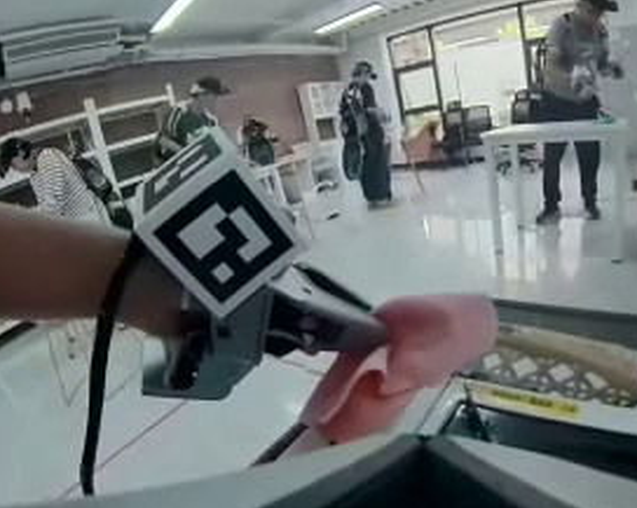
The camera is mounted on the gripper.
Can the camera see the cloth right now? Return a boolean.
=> true
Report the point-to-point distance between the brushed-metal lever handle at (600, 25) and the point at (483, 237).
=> not visible
